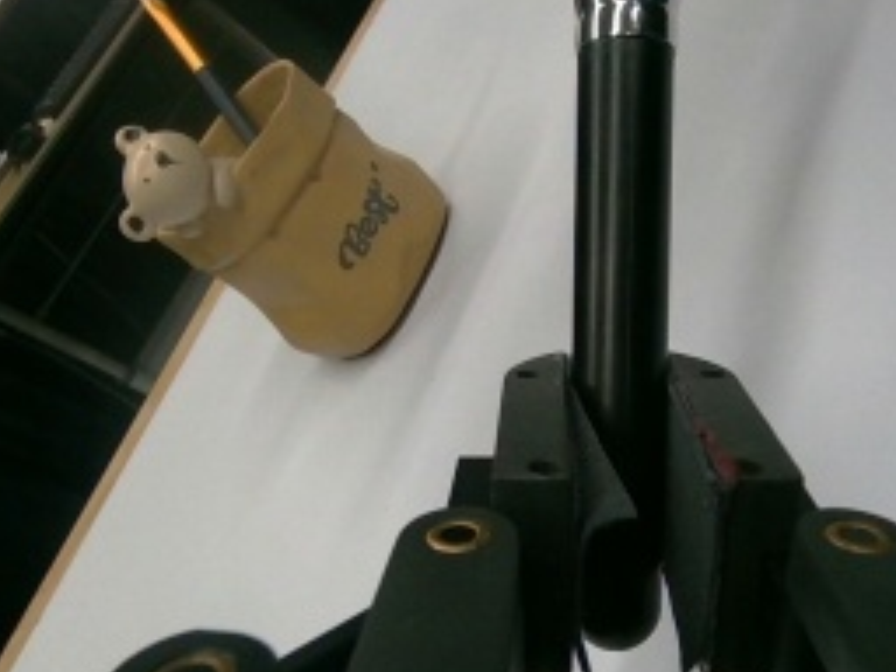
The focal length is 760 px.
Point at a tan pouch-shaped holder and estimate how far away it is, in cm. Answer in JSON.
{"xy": [320, 243], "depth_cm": 25.5}
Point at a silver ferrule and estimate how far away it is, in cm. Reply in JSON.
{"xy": [624, 5], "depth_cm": 7.8}
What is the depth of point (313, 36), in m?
1.731
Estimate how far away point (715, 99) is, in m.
0.223
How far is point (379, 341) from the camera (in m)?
0.288
